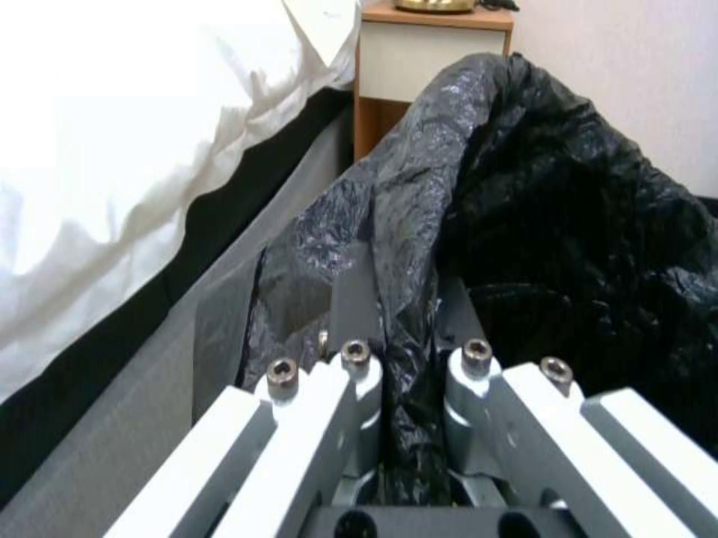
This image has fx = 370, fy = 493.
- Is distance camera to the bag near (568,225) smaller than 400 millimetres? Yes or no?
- Yes.
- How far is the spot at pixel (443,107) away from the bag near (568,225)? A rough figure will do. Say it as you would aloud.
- Eighty-six millimetres.
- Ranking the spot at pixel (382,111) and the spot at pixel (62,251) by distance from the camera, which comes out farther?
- The spot at pixel (382,111).
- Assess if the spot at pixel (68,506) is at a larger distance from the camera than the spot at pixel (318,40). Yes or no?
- No.
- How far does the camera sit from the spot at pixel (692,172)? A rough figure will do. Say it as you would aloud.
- One thousand one hundred fifty-two millimetres.
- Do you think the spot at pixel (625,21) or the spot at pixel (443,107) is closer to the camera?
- The spot at pixel (443,107).
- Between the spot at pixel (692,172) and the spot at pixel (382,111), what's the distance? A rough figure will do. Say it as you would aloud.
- Nine hundred ninety-nine millimetres.
